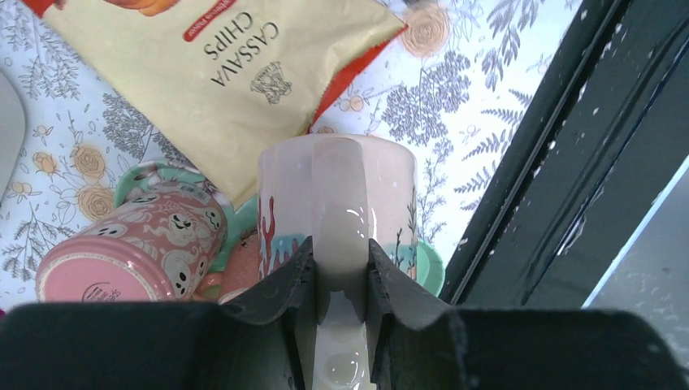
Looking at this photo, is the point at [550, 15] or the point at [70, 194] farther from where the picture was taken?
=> the point at [70, 194]
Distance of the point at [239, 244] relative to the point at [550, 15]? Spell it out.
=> three hundred thirteen millimetres
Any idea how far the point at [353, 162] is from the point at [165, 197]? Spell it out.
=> two hundred six millimetres
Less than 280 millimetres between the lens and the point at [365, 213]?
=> yes
